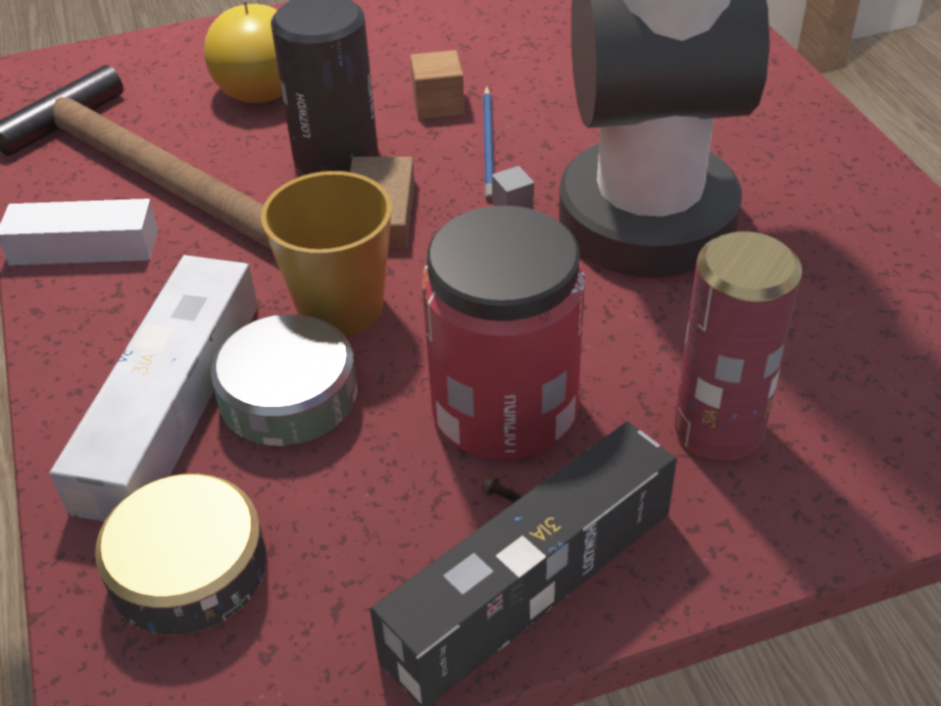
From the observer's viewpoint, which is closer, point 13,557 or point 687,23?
point 687,23

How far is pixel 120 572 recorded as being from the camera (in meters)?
0.592

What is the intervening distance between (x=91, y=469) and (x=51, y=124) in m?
0.396

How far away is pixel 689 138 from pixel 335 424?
28.8 cm

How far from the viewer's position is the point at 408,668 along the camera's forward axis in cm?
55.5

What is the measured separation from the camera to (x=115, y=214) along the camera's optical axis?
2.668 ft

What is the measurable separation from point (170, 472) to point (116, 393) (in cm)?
5.5

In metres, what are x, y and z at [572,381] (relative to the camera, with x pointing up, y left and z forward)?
(-0.016, -0.058, 0.662)

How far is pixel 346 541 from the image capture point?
0.644 m

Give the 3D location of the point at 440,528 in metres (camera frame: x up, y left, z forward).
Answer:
(-0.098, 0.017, 0.649)

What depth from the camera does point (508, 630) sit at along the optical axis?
0.588 m

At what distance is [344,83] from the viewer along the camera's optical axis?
822mm

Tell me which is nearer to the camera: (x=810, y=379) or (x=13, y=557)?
(x=810, y=379)

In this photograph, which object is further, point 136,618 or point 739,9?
point 739,9

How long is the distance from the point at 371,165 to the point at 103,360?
0.789 feet

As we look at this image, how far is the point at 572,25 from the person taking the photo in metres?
0.760

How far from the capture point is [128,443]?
0.648 meters
